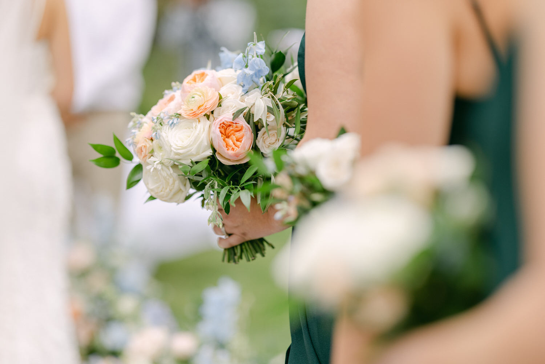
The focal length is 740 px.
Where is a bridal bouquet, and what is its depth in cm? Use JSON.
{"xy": [217, 135], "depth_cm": 100.6}
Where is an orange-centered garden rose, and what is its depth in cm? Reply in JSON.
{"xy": [231, 139], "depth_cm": 100.7}
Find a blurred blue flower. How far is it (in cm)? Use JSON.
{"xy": [220, 311], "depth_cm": 159.3}
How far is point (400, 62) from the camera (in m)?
0.700
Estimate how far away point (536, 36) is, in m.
0.608
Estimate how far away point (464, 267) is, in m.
0.616
